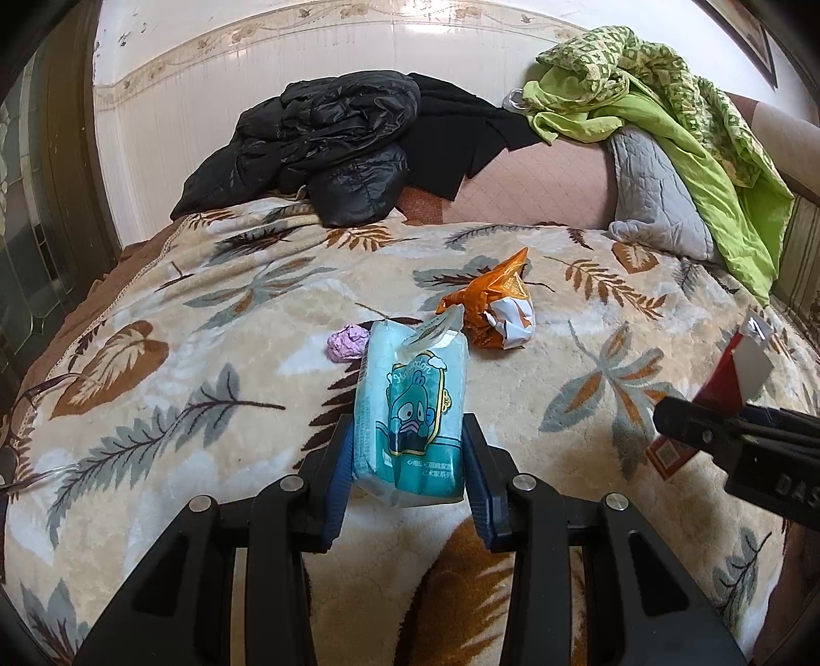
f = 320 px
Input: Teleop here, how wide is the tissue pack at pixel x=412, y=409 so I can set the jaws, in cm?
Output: around 4.1 cm
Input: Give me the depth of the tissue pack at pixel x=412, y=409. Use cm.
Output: around 11.1 cm
